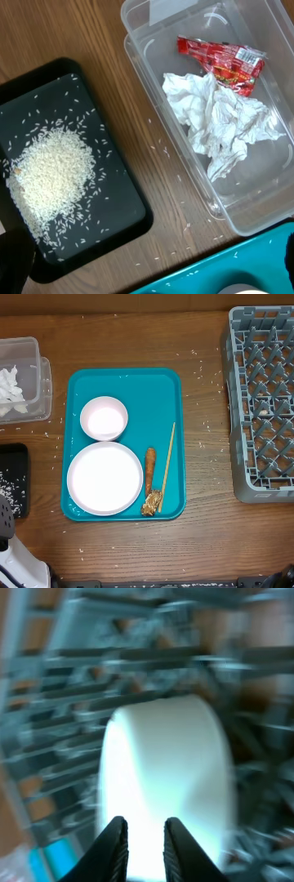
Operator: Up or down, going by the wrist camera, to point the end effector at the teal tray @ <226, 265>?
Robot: down
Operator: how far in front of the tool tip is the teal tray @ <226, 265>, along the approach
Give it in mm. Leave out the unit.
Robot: 219
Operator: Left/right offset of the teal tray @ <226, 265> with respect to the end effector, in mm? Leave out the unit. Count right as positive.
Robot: 102
